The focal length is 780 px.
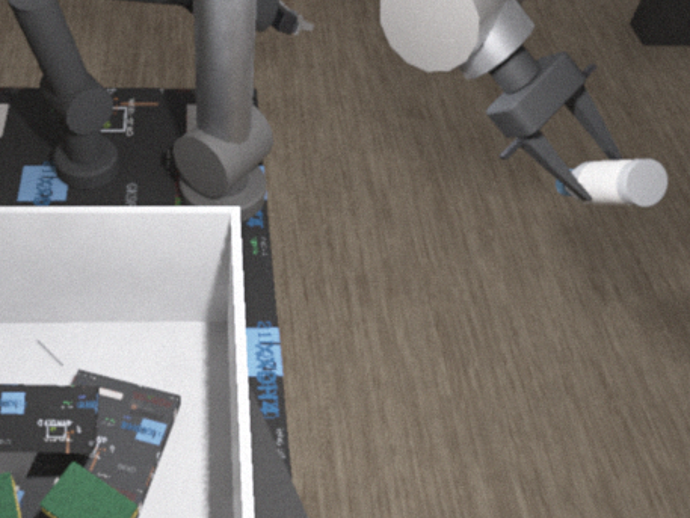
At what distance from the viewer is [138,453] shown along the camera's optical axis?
906 mm

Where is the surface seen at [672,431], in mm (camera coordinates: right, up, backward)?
(749, -399, -1885)

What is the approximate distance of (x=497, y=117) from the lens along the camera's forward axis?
81.7cm

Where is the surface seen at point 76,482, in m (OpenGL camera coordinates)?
(-0.286, -0.238, -0.798)

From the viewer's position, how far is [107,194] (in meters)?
1.211

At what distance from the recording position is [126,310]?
1.033 meters

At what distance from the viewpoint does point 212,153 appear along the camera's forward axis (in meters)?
1.099

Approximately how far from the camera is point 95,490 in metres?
0.798

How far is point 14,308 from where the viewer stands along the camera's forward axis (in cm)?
100.2

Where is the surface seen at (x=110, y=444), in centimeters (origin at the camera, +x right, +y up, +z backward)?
(-28.1, -22.4, -90.8)

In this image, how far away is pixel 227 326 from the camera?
3.517 ft

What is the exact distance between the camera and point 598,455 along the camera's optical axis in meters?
1.813
